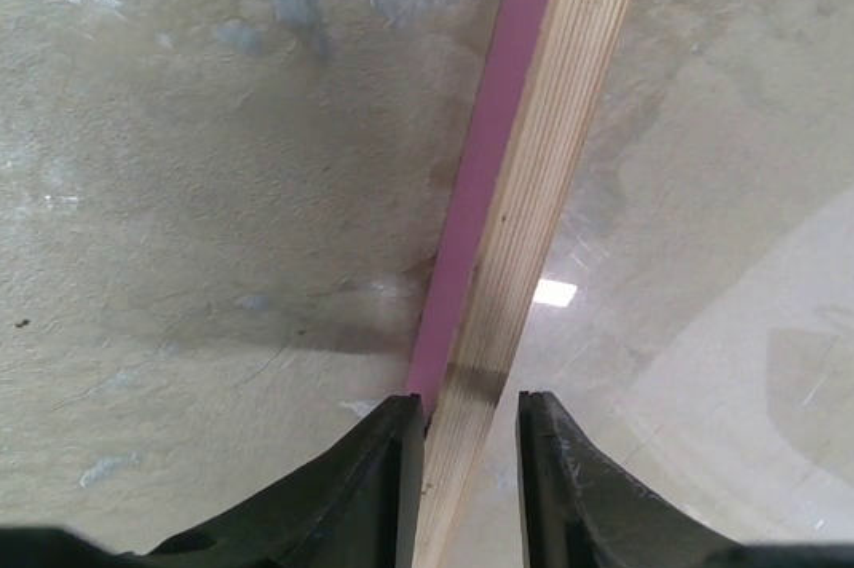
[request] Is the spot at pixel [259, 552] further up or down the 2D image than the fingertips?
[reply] Down.
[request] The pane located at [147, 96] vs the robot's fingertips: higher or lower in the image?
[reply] Higher.
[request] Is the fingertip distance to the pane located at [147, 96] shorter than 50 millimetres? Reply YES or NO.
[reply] NO.
